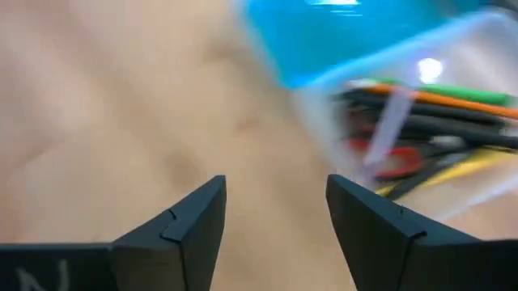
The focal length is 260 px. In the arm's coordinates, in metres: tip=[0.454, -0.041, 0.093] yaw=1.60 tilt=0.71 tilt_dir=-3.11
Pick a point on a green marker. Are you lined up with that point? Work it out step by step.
Green marker: pixel (486, 97)
Going straight down, the gripper lands at: (271, 215)
Error right in the picture ≈ 0.193 m
Error up in the picture ≈ 0.101 m
Picture right, in the arm's axes = (cos(yaw), sin(yaw)) = (cos(1.60), sin(1.60)) = (-0.029, 1.000)
Picture up, in the arm's axes = (-sin(yaw), cos(yaw)) = (-1.000, -0.029)
Move = error right × picture right + error up × picture up = 0.193 × (-0.029, 1.000) + 0.101 × (-1.000, -0.029) = (-0.107, 0.190) m
Target = tip + move = (0.454, -0.041) + (-0.107, 0.190) = (0.347, 0.149) m
Distance to move = √((-0.107)² + 0.190²) = 0.218 m
Lined up (within 0.02 m)? 0.218 ≥ 0.02, so no
